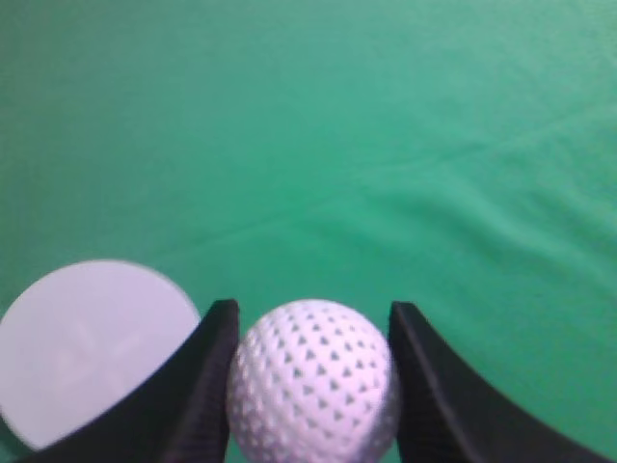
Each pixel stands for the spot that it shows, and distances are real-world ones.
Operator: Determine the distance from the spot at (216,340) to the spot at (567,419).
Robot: 0.266m
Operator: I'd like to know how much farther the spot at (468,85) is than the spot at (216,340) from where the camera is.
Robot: 0.207m
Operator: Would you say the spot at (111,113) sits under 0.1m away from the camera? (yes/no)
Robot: no
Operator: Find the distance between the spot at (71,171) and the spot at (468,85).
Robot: 0.254m
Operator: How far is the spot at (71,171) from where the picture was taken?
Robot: 0.298m
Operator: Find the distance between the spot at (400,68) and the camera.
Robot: 0.303m
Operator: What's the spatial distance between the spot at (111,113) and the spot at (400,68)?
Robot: 0.186m
